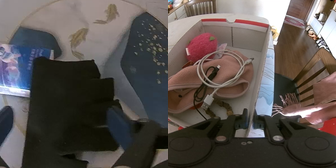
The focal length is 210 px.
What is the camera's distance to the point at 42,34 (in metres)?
0.27

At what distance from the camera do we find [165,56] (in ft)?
0.89

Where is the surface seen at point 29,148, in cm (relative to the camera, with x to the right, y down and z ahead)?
(-5.0, 6.3, 18.9)

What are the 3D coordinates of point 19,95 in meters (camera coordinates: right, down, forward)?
(-0.069, 0.013, 0.220)

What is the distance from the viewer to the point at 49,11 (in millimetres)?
287

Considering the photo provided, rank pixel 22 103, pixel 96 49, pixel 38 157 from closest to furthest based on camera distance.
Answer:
pixel 38 157
pixel 22 103
pixel 96 49

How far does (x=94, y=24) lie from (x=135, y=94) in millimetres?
112

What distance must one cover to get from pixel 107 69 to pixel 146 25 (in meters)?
0.10

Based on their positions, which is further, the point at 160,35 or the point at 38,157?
the point at 160,35

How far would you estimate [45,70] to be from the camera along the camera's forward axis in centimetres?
21.4

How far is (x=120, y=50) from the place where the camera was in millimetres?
269

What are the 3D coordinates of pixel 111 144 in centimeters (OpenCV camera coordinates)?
(2.7, 5.8, 19.6)

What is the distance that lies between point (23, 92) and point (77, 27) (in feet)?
0.40

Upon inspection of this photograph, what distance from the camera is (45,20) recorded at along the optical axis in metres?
0.28

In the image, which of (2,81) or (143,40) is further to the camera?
(143,40)

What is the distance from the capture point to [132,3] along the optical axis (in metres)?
0.31

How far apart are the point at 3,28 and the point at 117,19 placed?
0.16 m

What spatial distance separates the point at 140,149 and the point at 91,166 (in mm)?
134

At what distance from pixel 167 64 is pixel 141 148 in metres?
0.21

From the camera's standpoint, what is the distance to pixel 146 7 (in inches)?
12.24

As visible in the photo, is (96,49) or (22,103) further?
(96,49)

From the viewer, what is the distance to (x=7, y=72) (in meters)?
0.21

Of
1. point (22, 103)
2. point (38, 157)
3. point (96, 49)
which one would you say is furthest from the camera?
point (96, 49)
